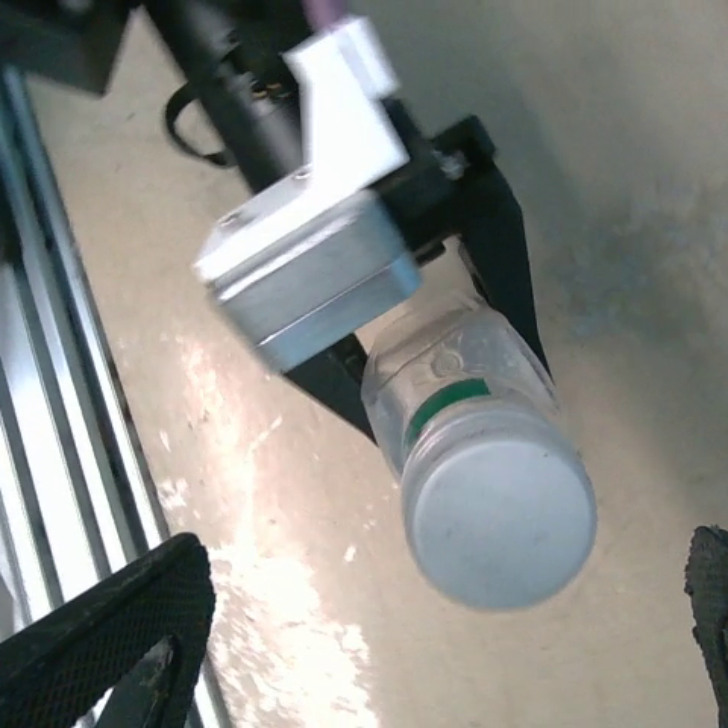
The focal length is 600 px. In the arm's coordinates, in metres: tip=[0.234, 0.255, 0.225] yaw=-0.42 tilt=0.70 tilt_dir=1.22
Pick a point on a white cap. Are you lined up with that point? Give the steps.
White cap: at (501, 520)
Going straight down, the gripper lands at: (456, 549)
Error right in the image ≈ 0.009 m
Error up in the image ≈ 0.005 m
Image right, in the arm's axes = (cos(yaw), sin(yaw)) = (cos(-0.42), sin(-0.42)) = (0.913, -0.408)
Image up, in the arm's axes = (-sin(yaw), cos(yaw)) = (0.408, 0.913)
Move = error right · image right + error up · image up = 0.009 · (0.913, -0.408) + 0.005 · (0.408, 0.913) = (0.010, 0.001) m
Goal = tip + move = (0.234, 0.255) + (0.010, 0.001) = (0.244, 0.256) m
Distance to move = √(0.010² + 0.001²) = 0.010 m
Lined up (within 0.02 m)? 0.010 < 0.02, so yes
